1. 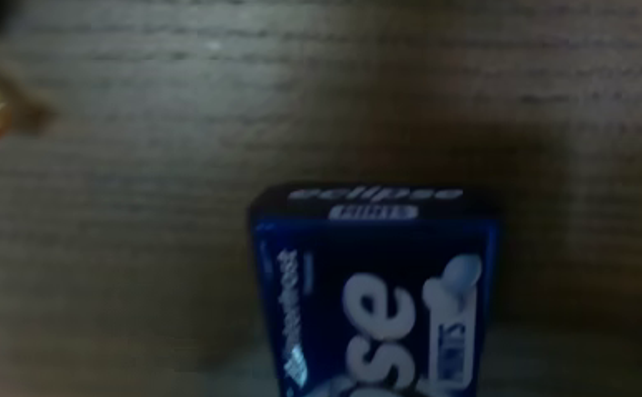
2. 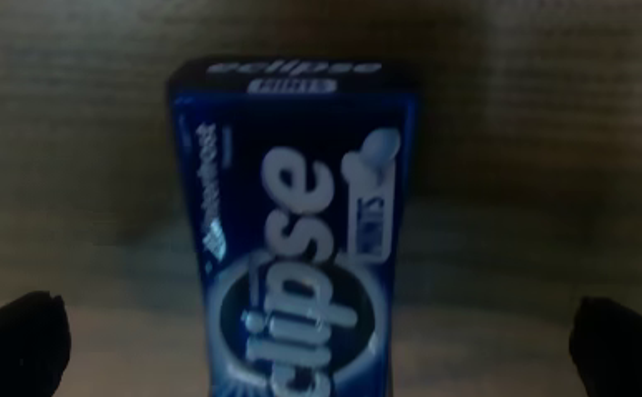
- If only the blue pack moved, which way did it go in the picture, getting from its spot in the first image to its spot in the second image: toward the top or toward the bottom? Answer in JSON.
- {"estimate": "toward the top"}
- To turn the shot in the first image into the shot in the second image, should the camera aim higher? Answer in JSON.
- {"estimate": "no"}
